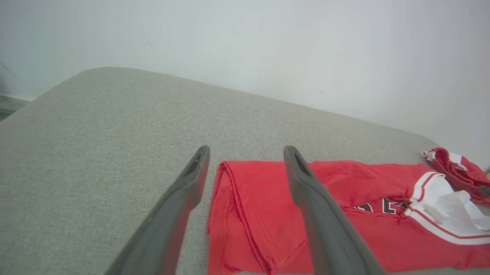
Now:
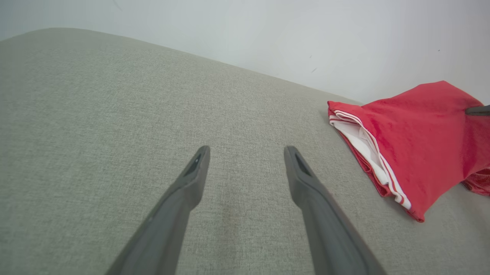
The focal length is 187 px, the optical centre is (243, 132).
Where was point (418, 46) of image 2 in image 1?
[418, 67]
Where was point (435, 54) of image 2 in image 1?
[435, 73]
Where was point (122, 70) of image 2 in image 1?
[168, 107]
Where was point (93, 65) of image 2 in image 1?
[145, 103]
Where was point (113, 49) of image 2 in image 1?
[157, 88]
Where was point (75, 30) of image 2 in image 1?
[121, 70]
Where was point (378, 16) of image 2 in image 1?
[378, 44]
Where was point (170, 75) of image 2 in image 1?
[205, 109]
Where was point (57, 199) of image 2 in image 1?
[145, 213]
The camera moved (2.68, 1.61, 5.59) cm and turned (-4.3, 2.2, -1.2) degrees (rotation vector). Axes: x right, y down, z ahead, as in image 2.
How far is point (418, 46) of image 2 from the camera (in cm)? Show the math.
In image 1: (418, 67)
Lens distortion: too large to triangulate
Depth ~ 55.1 cm
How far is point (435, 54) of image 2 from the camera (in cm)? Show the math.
In image 1: (435, 73)
Lens distortion: too large to triangulate
Depth ~ 57.2 cm
